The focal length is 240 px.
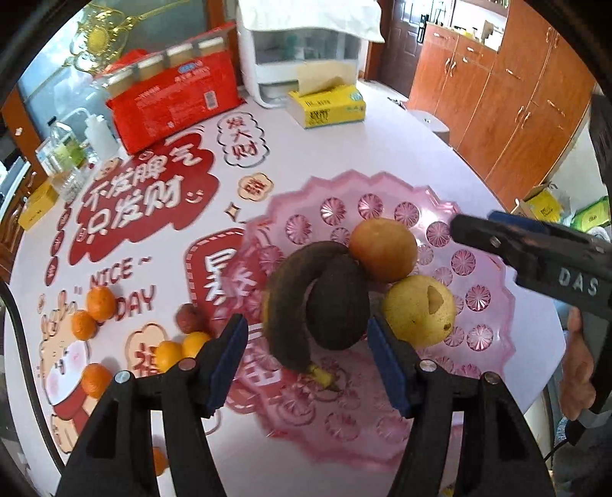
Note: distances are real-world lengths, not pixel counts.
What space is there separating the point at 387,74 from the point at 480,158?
190.0 centimetres

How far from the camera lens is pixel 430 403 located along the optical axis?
0.056 m

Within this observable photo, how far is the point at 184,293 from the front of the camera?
24.3cm

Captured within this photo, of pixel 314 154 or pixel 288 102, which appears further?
pixel 288 102

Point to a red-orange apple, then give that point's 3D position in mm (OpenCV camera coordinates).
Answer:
(382,252), at (67, -6, 194)

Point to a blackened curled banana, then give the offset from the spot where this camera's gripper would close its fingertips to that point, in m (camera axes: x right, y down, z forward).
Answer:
[286, 306], offset (-0.013, 0.001, 0.047)

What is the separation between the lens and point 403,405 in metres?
0.063

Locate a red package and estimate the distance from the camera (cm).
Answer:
[172, 103], 34.5 cm

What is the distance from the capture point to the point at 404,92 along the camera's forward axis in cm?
211.2

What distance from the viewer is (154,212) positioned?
11.87 inches

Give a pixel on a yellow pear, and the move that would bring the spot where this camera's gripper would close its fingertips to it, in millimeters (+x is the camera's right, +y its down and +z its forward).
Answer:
[419,310], offset (94, 7, 44)

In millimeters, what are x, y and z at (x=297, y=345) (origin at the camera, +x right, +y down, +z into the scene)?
(-6, 65, 171)

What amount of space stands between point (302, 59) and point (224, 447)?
0.627 meters

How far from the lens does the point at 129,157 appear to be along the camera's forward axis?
0.384 metres

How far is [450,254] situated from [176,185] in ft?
1.312

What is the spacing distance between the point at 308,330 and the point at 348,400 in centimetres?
7.2

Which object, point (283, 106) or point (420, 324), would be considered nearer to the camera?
point (420, 324)

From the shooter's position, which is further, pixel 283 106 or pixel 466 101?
pixel 466 101

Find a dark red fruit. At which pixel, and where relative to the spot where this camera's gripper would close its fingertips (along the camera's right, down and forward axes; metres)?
(187, 319), offset (-0.115, 0.025, 0.077)

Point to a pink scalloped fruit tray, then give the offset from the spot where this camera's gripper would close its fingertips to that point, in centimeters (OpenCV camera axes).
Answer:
(477, 298), offset (18.2, 0.6, 6.5)

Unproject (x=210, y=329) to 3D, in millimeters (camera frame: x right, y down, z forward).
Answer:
(-98, 73, 225)

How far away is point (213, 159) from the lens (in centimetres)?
35.5

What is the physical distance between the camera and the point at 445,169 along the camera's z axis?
35.8cm
